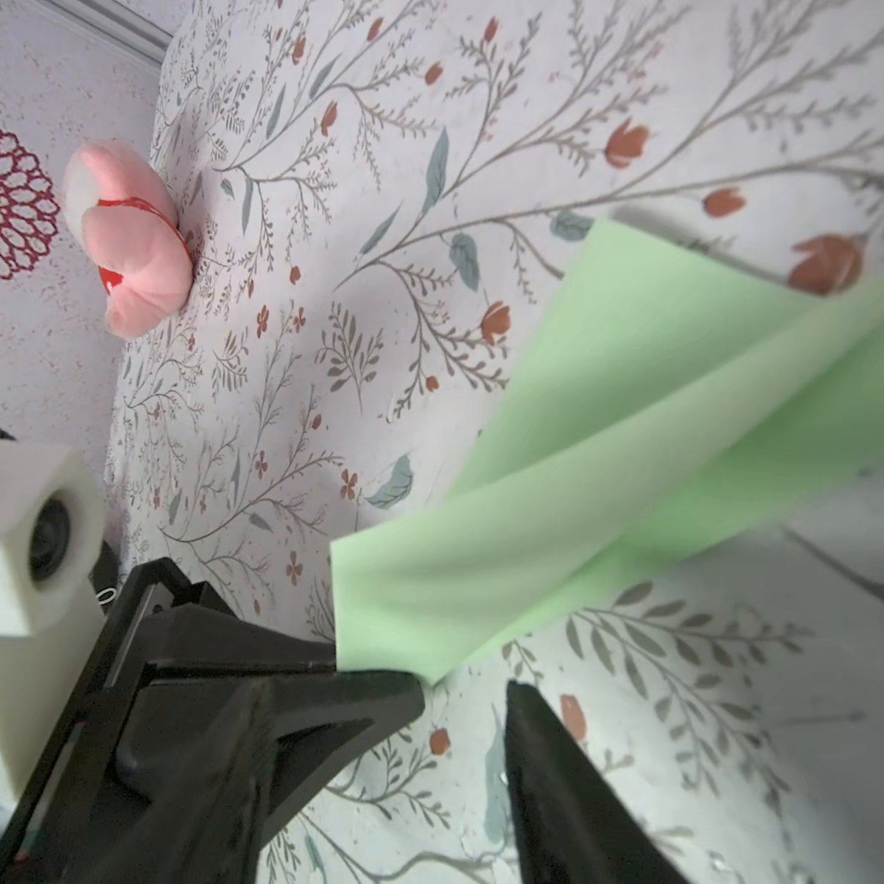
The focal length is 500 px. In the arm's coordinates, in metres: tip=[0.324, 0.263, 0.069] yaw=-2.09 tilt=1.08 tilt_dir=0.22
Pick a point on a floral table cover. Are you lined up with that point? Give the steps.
Floral table cover: at (832, 704)
Going straight down, the gripper lands at: (548, 672)
Offset right in the picture: about 0.056 m
Offset up in the picture: about 0.003 m
Picture right, in the arm's axes = (cos(yaw), sin(yaw)) = (cos(-2.09), sin(-2.09)) = (-0.496, -0.868)
Picture up, in the arm's axes = (-sin(yaw), cos(yaw)) = (0.868, -0.496)
Move = offset right * picture right + offset up * picture up = 0.056 * (-0.496, -0.868) + 0.003 * (0.868, -0.496) = (-0.025, -0.050) m
Target = tip + move = (0.324, 0.263) + (-0.025, -0.050) = (0.299, 0.213) m
Length of the move = sqrt((-0.025)^2 + (-0.050)^2) = 0.056 m
Lined up (within 0.02 m)? 0.056 >= 0.02, so no
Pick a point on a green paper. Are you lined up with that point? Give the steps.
Green paper: at (621, 418)
Going straight down, the gripper lands at: (548, 672)
Offset right in the picture: about 0.029 m
Offset up in the picture: about 0.057 m
Picture right, in the arm's axes = (cos(yaw), sin(yaw)) = (cos(-2.09), sin(-2.09)) = (-0.496, -0.868)
Picture up, in the arm's axes = (-sin(yaw), cos(yaw)) = (0.868, -0.496)
Move = offset right * picture right + offset up * picture up = 0.029 * (-0.496, -0.868) + 0.057 * (0.868, -0.496) = (0.035, -0.053) m
Target = tip + move = (0.324, 0.263) + (0.035, -0.053) = (0.359, 0.210) m
Length of the move = sqrt(0.035^2 + (-0.053)^2) = 0.064 m
Lined up (within 0.02 m)? 0.064 >= 0.02, so no
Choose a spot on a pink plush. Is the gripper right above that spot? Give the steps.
Pink plush: at (120, 213)
Going straight down, the gripper lands at: (548, 672)
Offset right in the picture: about -0.267 m
Offset up in the picture: about 0.248 m
Picture right, in the arm's axes = (cos(yaw), sin(yaw)) = (cos(-2.09), sin(-2.09)) = (-0.496, -0.868)
Picture up, in the arm's axes = (-sin(yaw), cos(yaw)) = (0.868, -0.496)
Move = offset right * picture right + offset up * picture up = -0.267 * (-0.496, -0.868) + 0.248 * (0.868, -0.496) = (0.348, 0.109) m
Target = tip + move = (0.324, 0.263) + (0.348, 0.109) = (0.672, 0.372) m
Length of the move = sqrt(0.348^2 + 0.109^2) = 0.365 m
Lined up (within 0.02 m)? 0.365 >= 0.02, so no
